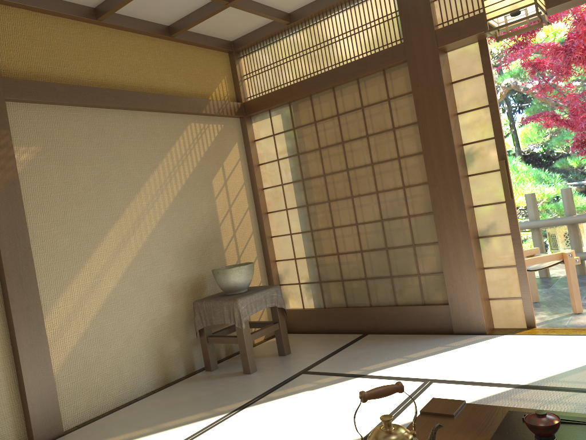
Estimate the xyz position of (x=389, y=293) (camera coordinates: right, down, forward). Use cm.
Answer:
(85, 64, 446)

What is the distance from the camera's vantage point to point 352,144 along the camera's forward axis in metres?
4.52

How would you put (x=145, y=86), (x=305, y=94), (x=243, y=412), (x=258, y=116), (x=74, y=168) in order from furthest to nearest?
(x=258, y=116), (x=305, y=94), (x=145, y=86), (x=74, y=168), (x=243, y=412)

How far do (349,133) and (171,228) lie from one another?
5.81 ft

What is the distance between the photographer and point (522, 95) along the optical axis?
919 centimetres

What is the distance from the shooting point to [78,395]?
137 inches

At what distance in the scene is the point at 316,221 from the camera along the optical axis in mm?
4854

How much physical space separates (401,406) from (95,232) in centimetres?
245

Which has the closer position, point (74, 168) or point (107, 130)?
point (74, 168)

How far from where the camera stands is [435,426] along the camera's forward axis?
56.4 inches

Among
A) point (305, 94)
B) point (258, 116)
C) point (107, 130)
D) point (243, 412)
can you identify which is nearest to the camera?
point (243, 412)

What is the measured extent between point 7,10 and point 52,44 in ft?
1.11

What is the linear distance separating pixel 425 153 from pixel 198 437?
264 cm

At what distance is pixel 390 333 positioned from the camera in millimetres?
4441

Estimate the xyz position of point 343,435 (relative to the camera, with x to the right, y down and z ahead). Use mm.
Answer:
(257, 1095, 2579)

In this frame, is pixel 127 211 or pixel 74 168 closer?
pixel 74 168

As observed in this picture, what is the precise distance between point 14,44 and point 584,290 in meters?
5.50

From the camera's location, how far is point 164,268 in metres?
4.20

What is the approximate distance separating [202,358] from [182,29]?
2.85 m

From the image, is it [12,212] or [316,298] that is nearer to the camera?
[12,212]

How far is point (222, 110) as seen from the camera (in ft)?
16.1

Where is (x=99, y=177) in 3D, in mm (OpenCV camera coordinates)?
(-1467, -323, 3842)

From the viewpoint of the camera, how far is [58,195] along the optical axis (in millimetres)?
3570
